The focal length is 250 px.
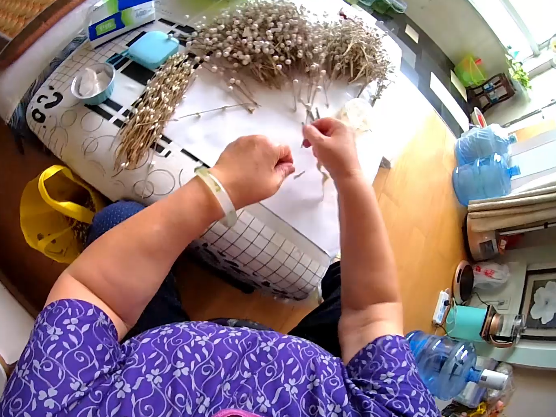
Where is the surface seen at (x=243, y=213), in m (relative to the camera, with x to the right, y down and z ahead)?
(-0.053, 0.008, 0.384)

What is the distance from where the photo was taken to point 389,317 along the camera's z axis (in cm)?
28.4

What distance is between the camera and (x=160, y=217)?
230mm

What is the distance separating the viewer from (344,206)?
1.139 feet

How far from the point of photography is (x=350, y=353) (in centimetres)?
27.6

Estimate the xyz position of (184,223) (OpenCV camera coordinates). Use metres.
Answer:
(-0.096, 0.015, 0.243)

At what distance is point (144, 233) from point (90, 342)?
119mm

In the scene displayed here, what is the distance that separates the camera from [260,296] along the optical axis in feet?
2.616

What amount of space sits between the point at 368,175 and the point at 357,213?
0.740 metres

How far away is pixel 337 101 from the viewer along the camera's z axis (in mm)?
494

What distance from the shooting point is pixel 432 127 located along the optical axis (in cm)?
129.8

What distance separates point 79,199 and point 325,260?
2.166 feet

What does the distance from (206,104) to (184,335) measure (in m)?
0.356

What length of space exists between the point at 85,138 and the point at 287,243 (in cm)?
38.6

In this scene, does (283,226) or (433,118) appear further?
(433,118)

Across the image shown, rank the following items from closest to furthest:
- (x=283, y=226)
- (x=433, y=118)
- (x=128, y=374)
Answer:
(x=128, y=374) → (x=283, y=226) → (x=433, y=118)

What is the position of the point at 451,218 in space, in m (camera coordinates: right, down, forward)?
(1.076, 0.054, 1.265)

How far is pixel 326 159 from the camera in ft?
1.112

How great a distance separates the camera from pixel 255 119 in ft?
1.377

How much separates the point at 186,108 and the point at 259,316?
0.689 meters

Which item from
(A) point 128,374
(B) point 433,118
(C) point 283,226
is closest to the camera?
(A) point 128,374
